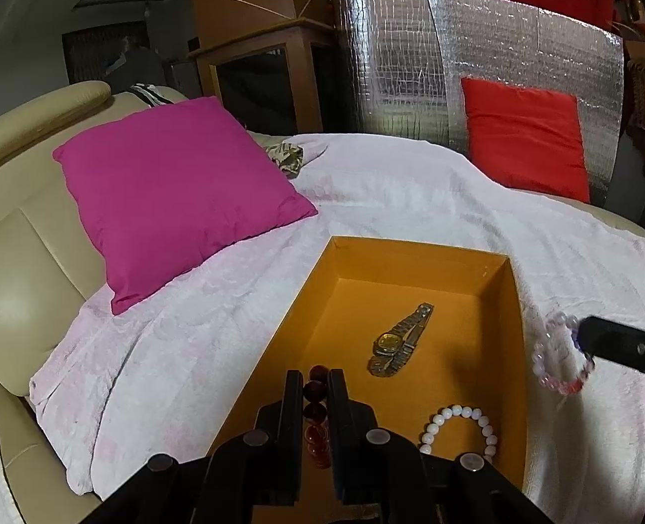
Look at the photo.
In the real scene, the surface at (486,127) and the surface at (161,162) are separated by 849 mm, point to point.
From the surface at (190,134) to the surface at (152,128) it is 78 mm.
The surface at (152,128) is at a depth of 465 mm.
